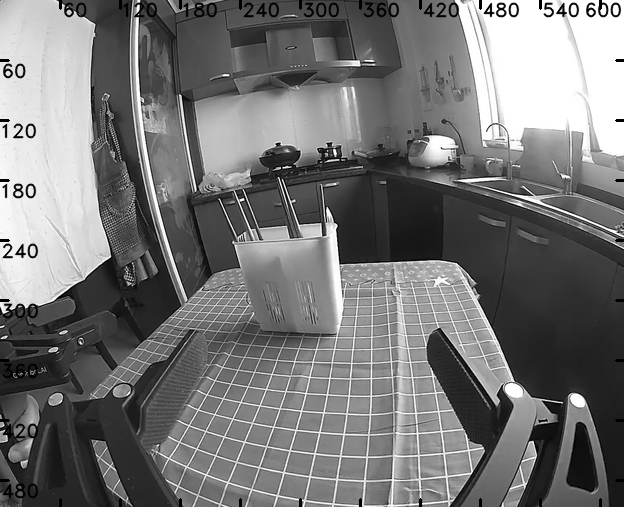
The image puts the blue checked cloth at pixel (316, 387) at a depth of 304 millimetres.
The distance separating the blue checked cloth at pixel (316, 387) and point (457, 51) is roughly 1929 millimetres.
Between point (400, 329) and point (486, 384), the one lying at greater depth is point (400, 329).
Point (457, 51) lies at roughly 1178 millimetres from the camera.
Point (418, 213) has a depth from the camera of 1290 millimetres.
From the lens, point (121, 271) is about 1204 millimetres away.
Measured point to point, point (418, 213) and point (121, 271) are 1596 millimetres apart.
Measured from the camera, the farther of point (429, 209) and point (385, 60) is point (385, 60).
